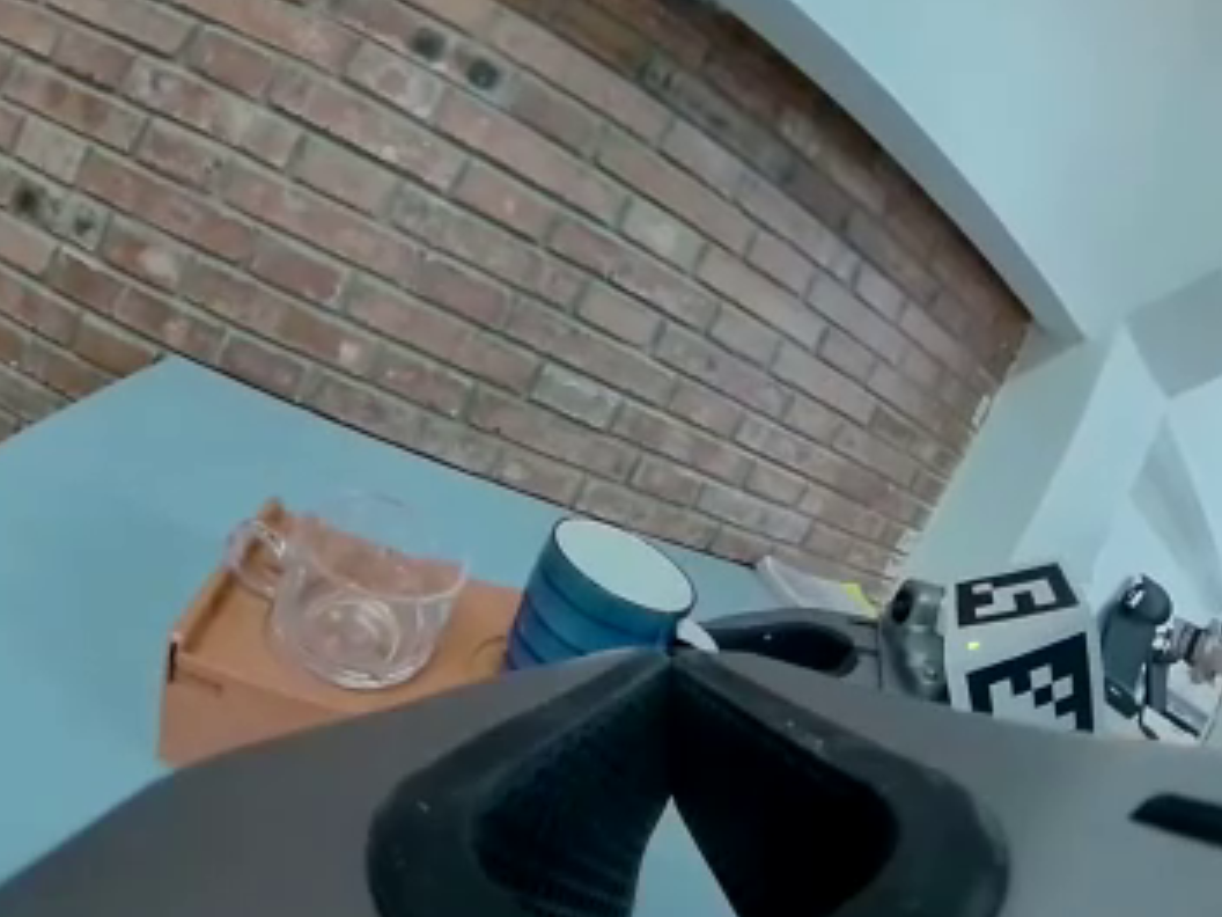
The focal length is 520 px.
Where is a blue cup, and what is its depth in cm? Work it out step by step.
Position in the image: (602, 588)
Opposite edges: (525, 586), (674, 633)
Apparent span = sqrt((674 - 525)**2 + (633 - 586)**2) = 156 px
True span ~ 6.9 cm
Distance = focal length * true span / apparent span = 520 * 6.9 / 156 = 23.0 cm
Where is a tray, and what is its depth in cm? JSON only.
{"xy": [234, 692], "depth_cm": 15.8}
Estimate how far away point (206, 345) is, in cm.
48.5
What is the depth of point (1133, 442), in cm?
90.1
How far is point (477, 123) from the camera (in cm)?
53.1
